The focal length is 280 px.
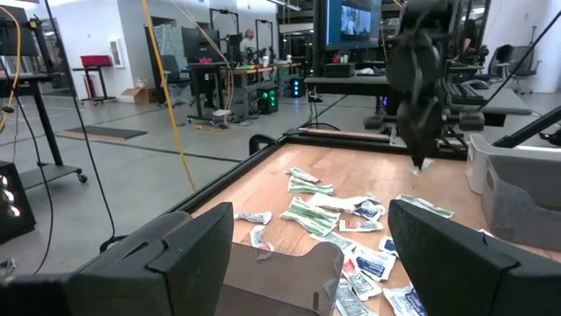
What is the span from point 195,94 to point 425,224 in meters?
4.574

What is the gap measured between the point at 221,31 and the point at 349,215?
492.8 cm

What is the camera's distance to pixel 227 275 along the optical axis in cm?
32.5

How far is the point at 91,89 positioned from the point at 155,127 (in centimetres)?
207.4

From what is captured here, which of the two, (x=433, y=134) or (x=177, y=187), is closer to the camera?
(x=433, y=134)

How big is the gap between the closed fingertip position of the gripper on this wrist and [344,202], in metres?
0.384

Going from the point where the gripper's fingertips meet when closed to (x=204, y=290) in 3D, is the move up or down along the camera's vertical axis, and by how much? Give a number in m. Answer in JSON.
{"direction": "down", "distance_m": 0.017}

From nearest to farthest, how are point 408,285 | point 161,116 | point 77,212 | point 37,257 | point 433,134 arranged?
1. point 408,285
2. point 433,134
3. point 37,257
4. point 77,212
5. point 161,116

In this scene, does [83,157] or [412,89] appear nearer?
[412,89]

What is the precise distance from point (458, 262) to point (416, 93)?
35.9 centimetres

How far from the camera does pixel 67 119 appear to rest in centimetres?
439.2

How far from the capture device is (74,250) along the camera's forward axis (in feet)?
5.501

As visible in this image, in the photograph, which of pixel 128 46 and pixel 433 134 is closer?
pixel 433 134

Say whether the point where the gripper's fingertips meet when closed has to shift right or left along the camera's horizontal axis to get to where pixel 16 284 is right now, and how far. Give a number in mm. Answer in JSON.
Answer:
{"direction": "left", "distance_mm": 44}

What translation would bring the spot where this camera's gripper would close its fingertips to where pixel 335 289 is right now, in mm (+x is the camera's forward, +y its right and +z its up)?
(190, 45, -117)

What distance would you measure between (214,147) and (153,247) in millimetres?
3446

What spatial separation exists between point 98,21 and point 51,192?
12.228 feet

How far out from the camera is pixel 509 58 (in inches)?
152.39

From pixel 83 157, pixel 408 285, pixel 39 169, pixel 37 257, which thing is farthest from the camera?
pixel 83 157

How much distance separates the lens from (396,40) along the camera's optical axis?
380 mm

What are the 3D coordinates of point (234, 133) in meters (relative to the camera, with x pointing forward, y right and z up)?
(3.938, -0.672, 0.374)

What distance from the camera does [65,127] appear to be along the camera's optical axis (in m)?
4.008

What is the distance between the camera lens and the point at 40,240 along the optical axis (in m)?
1.779

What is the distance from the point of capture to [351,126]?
326.8cm

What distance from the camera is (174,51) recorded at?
14.361 feet

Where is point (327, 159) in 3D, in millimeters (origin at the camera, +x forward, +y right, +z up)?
(679, 106, 4)

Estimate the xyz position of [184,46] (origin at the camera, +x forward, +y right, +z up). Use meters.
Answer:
(4.310, -1.504, 1.750)
